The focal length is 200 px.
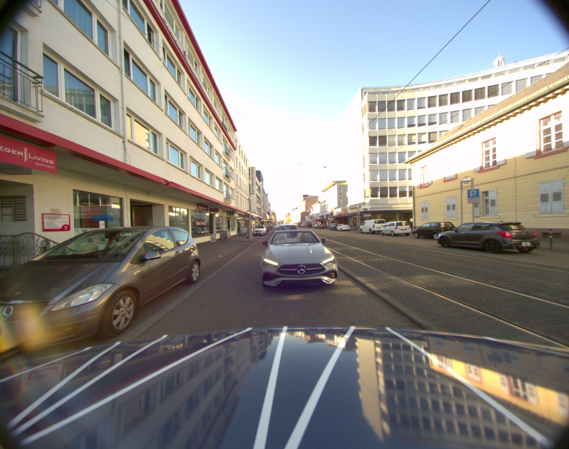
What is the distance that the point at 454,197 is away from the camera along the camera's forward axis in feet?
62.2

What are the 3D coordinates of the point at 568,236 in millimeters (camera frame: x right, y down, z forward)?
(16255, 559, 11499)

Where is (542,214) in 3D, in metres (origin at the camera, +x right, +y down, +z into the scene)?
(16.23, -0.76, 12.62)

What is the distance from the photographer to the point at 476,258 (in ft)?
27.1

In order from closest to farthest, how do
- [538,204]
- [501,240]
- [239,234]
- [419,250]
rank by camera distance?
[501,240], [419,250], [538,204], [239,234]

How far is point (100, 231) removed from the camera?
286 inches

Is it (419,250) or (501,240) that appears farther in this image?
(419,250)

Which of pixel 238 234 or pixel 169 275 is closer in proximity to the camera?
pixel 169 275

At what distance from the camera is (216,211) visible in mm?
18258

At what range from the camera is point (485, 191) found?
1605 cm

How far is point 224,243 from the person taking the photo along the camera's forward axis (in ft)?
61.3

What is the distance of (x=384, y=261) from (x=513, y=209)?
45.8 feet

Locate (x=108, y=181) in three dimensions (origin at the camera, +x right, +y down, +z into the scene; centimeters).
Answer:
(-627, -160, 708)

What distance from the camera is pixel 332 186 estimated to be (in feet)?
222

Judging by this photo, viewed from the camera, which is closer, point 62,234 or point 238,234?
point 62,234

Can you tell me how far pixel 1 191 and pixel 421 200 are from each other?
29672mm

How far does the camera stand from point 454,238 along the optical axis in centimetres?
1092

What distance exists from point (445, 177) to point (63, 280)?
26221 millimetres

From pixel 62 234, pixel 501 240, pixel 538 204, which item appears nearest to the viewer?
pixel 62 234

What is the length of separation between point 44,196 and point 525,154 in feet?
79.6

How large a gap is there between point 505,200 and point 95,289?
884 inches

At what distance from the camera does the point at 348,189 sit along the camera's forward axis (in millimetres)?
47662

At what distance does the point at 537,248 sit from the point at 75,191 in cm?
1671
